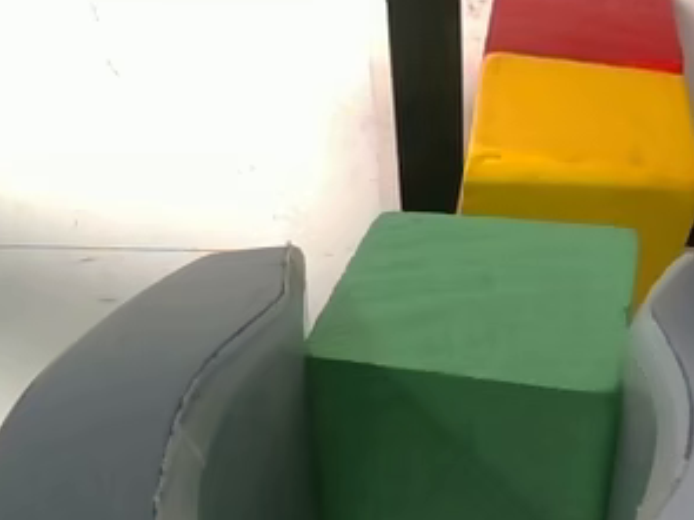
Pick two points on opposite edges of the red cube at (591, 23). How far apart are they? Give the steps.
True span: about 4.0 cm
Endpoints: (493, 13), (678, 33)
Span in the image = sqrt((678 - 493)^2 + (33 - 13)^2) = 186 px
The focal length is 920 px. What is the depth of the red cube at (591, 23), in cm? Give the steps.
Depth = focal length * true span / span in the image = 920 * 4.0 / 186 = 19.8 cm
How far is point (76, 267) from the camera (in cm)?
30.2
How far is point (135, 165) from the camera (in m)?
0.27
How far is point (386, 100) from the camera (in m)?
0.24
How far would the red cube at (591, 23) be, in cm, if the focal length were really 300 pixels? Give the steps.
Depth = focal length * true span / span in the image = 300 * 4.0 / 186 = 6.5 cm
